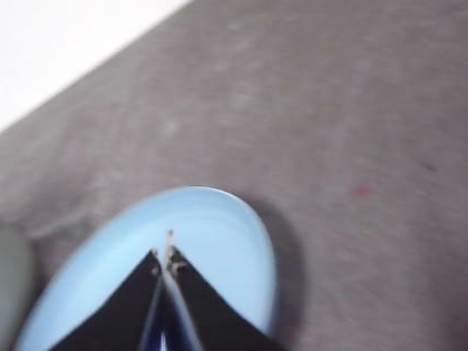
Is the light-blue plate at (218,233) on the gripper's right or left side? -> right
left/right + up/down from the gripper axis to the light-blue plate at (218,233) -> 1.4 inches right; 3.6 inches down
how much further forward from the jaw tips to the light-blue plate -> about 7.1 inches
